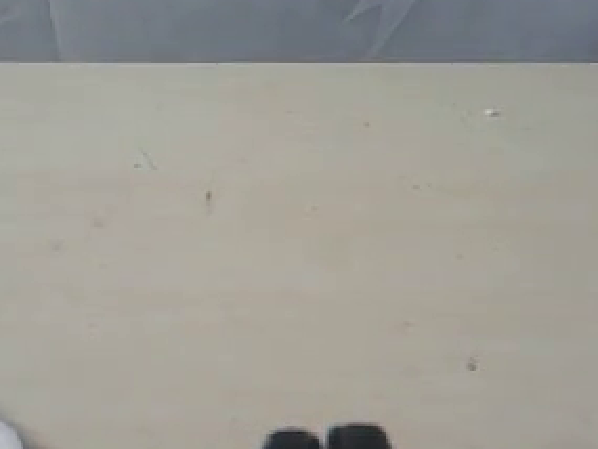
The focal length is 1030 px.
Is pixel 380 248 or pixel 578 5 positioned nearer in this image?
pixel 380 248

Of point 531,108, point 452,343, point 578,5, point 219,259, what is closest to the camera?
point 452,343

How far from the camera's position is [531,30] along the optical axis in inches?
31.36

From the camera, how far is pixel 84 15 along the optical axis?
84.4 centimetres

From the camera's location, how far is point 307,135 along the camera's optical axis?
0.601 metres

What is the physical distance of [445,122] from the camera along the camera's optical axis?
0.614 metres

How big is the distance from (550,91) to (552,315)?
0.795ft

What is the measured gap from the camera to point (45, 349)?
17.03 inches

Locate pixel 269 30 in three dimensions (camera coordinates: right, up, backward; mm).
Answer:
(-23, 155, -826)

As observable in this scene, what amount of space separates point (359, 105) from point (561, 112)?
122 millimetres

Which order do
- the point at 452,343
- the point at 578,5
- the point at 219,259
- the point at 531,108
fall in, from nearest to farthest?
the point at 452,343
the point at 219,259
the point at 531,108
the point at 578,5

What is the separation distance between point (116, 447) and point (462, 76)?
382mm

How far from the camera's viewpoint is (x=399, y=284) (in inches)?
18.50

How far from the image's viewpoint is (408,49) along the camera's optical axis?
0.818 m

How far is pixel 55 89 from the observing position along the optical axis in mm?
664

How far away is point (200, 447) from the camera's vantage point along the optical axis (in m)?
0.382

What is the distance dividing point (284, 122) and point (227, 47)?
242 millimetres

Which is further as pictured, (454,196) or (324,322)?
(454,196)

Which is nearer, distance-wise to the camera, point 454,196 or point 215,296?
point 215,296

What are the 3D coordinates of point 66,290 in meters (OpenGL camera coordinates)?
(-0.105, -0.030, -0.470)

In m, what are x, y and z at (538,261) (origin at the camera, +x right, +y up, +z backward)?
(0.112, -0.017, -0.482)

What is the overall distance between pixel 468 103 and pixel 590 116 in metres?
0.073

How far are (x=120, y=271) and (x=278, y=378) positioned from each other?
10.8 centimetres
